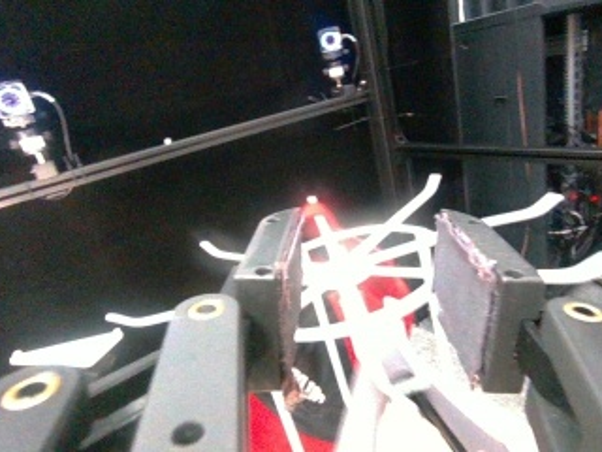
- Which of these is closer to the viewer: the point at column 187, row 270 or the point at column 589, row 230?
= point at column 187, row 270
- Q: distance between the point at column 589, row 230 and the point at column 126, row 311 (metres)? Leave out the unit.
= 1.79
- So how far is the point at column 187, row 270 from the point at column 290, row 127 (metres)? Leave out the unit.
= 0.57
